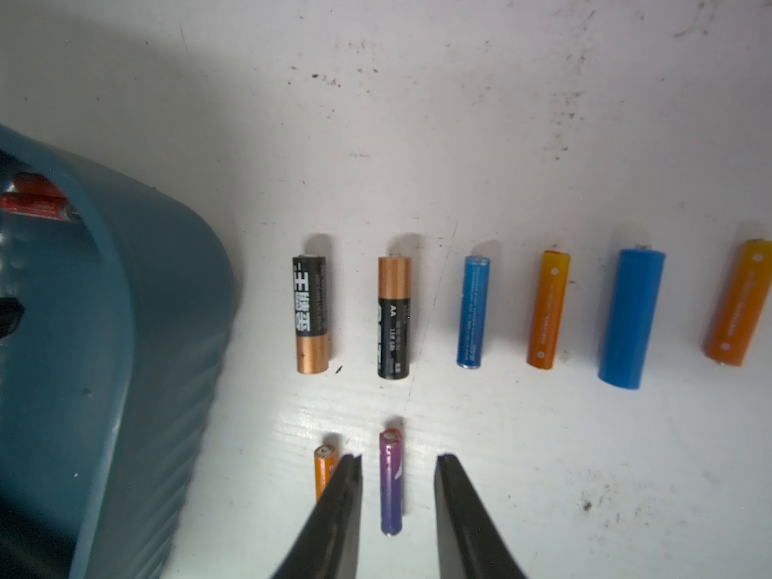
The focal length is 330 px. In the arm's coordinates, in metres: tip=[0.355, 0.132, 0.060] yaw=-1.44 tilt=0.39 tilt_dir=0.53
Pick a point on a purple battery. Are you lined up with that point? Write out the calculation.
Purple battery: pixel (391, 437)
Going straight down, the gripper lands at: (411, 394)
Gap right in the image ≈ -0.009 m
Gap up in the image ≈ -0.019 m
Image right, in the arm's axes = (cos(yaw), sin(yaw)) = (cos(-1.44), sin(-1.44)) = (0.130, -0.991)
Image up, in the arm's axes = (-sin(yaw), cos(yaw)) = (0.991, 0.130)
Move = gap right × image right + gap up × image up = -0.009 × (0.130, -0.991) + (-0.019) × (0.991, 0.130) = (-0.020, 0.006) m
New position = tip + move = (0.355, 0.132) + (-0.020, 0.006) = (0.335, 0.138) m
Distance to move = √((-0.020)² + 0.006²) = 0.021 m
Lined up (within 0.02 m)? 0.021 ≥ 0.02, so no
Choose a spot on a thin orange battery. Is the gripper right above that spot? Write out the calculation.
Thin orange battery: pixel (323, 455)
Going straight down, the gripper lands at: (411, 394)
Gap right in the image ≈ -0.040 m
Gap up in the image ≈ -0.028 m
Image right, in the arm's axes = (cos(yaw), sin(yaw)) = (cos(-1.44), sin(-1.44)) = (0.130, -0.991)
Image up, in the arm's axes = (-sin(yaw), cos(yaw)) = (0.991, 0.130)
Move = gap right × image right + gap up × image up = -0.040 × (0.130, -0.991) + (-0.028) × (0.991, 0.130) = (-0.033, 0.036) m
New position = tip + move = (0.355, 0.132) + (-0.033, 0.036) = (0.322, 0.168) m
Distance to move = √((-0.033)² + 0.036²) = 0.049 m
Lined up (within 0.02 m)? 0.049 ≥ 0.02, so no
